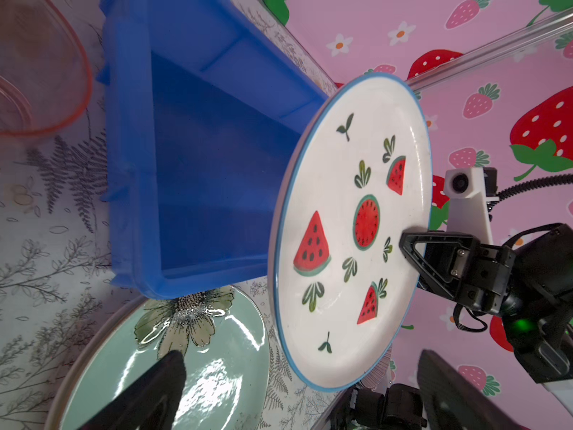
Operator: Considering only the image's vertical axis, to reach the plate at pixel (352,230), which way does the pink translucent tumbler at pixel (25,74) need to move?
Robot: down
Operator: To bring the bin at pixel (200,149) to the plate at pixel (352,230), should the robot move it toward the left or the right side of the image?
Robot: right
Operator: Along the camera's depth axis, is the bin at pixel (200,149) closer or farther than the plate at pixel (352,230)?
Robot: farther
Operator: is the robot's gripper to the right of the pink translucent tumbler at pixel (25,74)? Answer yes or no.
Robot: yes
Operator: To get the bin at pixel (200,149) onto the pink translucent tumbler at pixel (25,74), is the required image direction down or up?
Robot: up
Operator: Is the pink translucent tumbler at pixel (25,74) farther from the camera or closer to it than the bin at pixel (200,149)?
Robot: closer
